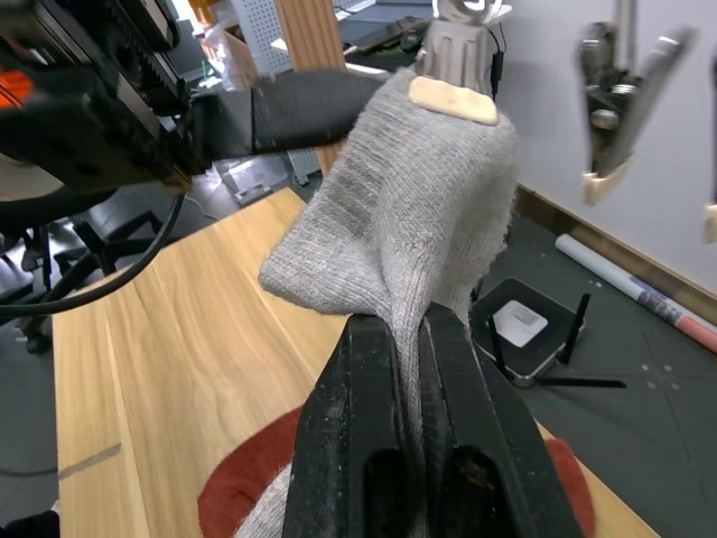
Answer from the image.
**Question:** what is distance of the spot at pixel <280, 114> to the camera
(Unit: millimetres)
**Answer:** Depth: 130 mm.

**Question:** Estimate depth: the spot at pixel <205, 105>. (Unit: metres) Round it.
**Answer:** Depth: 0.13 m.

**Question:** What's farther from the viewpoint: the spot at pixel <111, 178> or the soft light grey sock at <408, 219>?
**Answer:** The spot at pixel <111, 178>, I'd say.

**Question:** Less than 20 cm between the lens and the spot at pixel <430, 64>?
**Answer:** yes

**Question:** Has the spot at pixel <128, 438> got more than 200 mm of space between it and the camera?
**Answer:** yes

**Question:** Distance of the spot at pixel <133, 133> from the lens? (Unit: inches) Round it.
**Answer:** That's 4 in.

